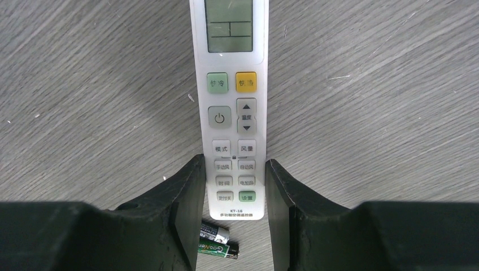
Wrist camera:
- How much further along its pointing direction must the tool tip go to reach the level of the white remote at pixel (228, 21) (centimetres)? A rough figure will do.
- 3 centimetres in the pointing direction.
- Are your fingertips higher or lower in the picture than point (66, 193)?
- The fingertips are higher in the picture.
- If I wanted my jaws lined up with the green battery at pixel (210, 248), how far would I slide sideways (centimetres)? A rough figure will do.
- 2 centimetres left or so.
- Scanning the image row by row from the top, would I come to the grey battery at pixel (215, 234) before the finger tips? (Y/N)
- N.
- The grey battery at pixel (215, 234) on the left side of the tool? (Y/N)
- Y
